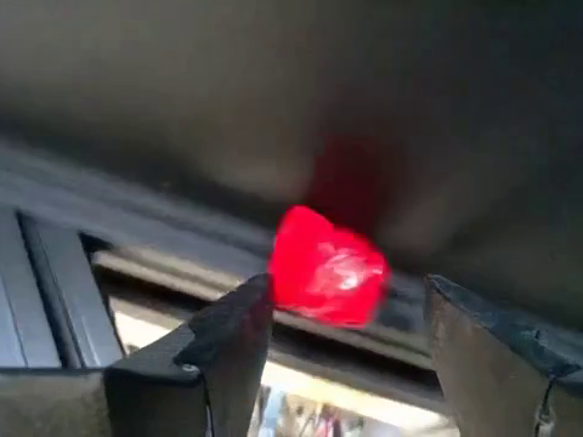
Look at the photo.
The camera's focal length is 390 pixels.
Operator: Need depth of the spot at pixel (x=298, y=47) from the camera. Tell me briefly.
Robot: Depth: 8.0 cm.
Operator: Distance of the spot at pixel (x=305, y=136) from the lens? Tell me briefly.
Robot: 9.7 cm, roughly.
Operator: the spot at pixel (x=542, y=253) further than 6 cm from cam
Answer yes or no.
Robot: yes
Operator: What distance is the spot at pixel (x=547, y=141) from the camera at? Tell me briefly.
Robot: 8.2 cm.
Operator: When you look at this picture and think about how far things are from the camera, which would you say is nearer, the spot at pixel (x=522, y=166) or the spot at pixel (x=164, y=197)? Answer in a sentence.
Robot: The spot at pixel (x=522, y=166) is in front.
